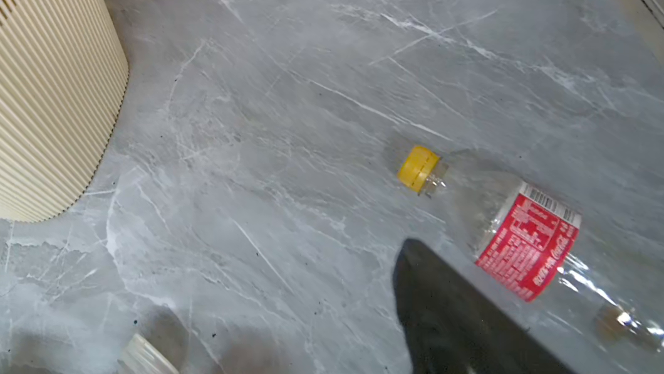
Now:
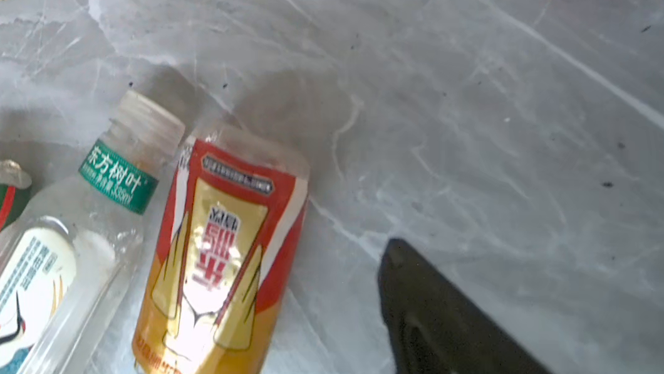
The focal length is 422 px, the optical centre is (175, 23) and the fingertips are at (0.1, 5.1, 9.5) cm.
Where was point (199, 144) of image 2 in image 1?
out of view
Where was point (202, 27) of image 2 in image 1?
[198, 275]
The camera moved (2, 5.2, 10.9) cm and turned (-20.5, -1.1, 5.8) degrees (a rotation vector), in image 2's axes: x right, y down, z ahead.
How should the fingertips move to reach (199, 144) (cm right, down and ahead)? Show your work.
Same point in image 1: out of view, so can't triangulate
Estimated depth ~ 19.0 cm
Right of the camera ~ 1.1 cm
Down from the camera ~ 5.1 cm
From the fingertips = (right, down, depth) - fingertips = (1.1, 5.1, 19.0) - (0.1, 5.1, 9.5) = (1.0, 0.0, 9.5) cm
Between the fingers? no
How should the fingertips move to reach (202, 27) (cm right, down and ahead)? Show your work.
Same point in image 1: (198, 275)
Lens distortion: small, but non-square pixels can throw off triangulation
Estimated depth ~ 26.8 cm
Right of the camera = (x - centre x) * depth / focal length = (202 - 175) * 26.8 / 422 = 1.7 cm
Down from the camera = (y - centre y) * depth / focal length = (27 - 23) * 26.8 / 422 = 0.3 cm
From the fingertips = (right, down, depth) - fingertips = (1.7, 0.3, 26.8) - (0.1, 5.1, 9.5) = (1.6, -4.8, 17.3) cm
Between the fingers? no
